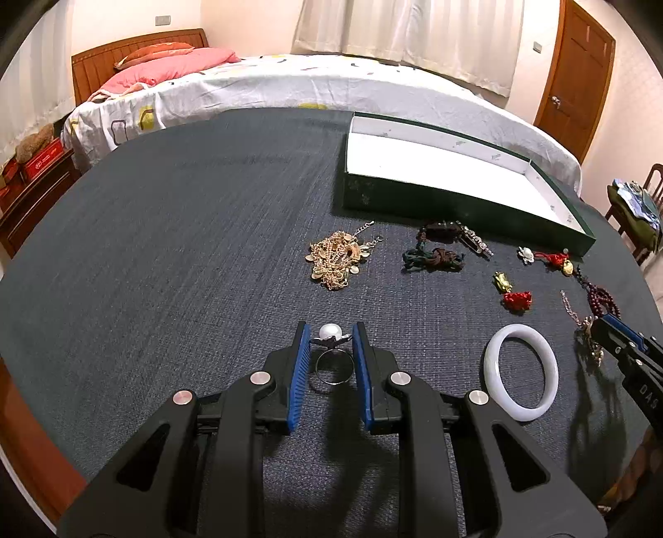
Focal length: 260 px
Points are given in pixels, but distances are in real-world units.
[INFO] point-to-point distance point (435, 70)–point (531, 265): 188 centimeters
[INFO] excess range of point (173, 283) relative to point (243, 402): 9 centimeters
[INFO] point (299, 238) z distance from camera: 19 centimeters
